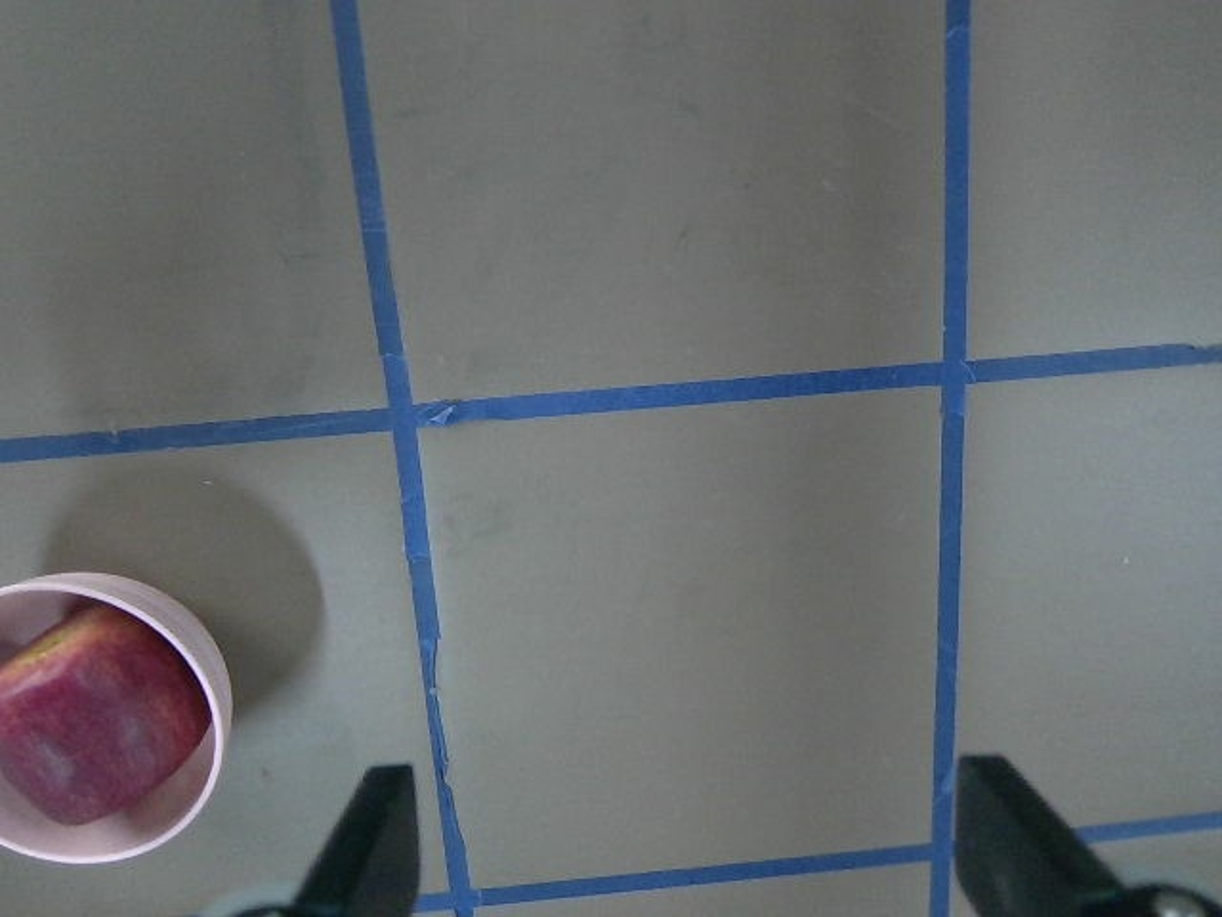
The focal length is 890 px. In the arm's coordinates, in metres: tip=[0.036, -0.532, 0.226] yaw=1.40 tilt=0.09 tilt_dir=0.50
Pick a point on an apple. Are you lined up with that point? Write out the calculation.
Apple: pixel (104, 707)
Where the gripper would land: (615, 503)
Gap right in the image ~ -0.192 m
Gap up in the image ~ -0.056 m
Image right, in the arm's axes = (cos(yaw), sin(yaw)) = (cos(1.40), sin(1.40)) = (0.170, 0.985)
Image up, in the arm's axes = (-sin(yaw), cos(yaw)) = (-0.985, 0.170)
Move = gap right * image right + gap up * image up = -0.192 * (0.170, 0.985) + (-0.056) * (-0.985, 0.170) = (0.023, -0.199) m
Goal = tip + move = (0.036, -0.532) + (0.023, -0.199) = (0.059, -0.731) m
Distance to move = sqrt(0.023**2 + (-0.199)**2) = 0.200 m
Lined up (within 0.02 m)? 0.200 >= 0.02, so no
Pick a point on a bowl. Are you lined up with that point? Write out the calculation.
Bowl: pixel (193, 788)
Where the gripper would land: (615, 503)
Gap right in the image ~ -0.171 m
Gap up in the image ~ -0.101 m
Image right, in the arm's axes = (cos(yaw), sin(yaw)) = (cos(1.40), sin(1.40)) = (0.170, 0.985)
Image up, in the arm's axes = (-sin(yaw), cos(yaw)) = (-0.985, 0.170)
Move = gap right * image right + gap up * image up = -0.171 * (0.170, 0.985) + (-0.101) * (-0.985, 0.170) = (0.070, -0.186) m
Goal = tip + move = (0.036, -0.532) + (0.070, -0.186) = (0.106, -0.718) m
Distance to move = sqrt(0.070**2 + (-0.186)**2) = 0.199 m
Lined up (within 0.02 m)? 0.199 >= 0.02, so no
